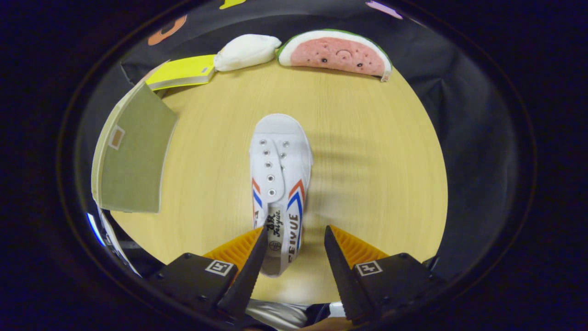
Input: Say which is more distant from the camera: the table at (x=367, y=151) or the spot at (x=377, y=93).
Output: spot at (x=377, y=93)
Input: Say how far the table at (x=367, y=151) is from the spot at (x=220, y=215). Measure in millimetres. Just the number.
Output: 264
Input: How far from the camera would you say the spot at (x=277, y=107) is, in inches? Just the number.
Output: 10.4
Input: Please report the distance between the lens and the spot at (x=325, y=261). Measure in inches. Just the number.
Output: 6.8
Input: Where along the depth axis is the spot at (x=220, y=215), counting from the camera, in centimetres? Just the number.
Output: 18.9
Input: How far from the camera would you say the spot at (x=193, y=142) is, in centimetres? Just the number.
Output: 23.6
